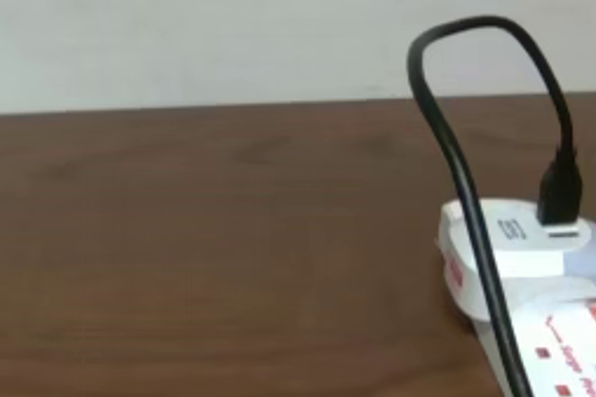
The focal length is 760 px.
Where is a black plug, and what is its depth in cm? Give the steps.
Position in the image: (561, 175)
Edges: (559, 149), (559, 224)
Apparent size = 224 - 149 = 75 px
Physical size ≈ 3.3 cm
Distance = focal length · physical size / apparent size = 760 · 3.3 / 75 = 33.4 cm
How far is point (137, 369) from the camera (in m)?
0.36
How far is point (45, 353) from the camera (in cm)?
37.2
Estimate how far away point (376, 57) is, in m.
0.60
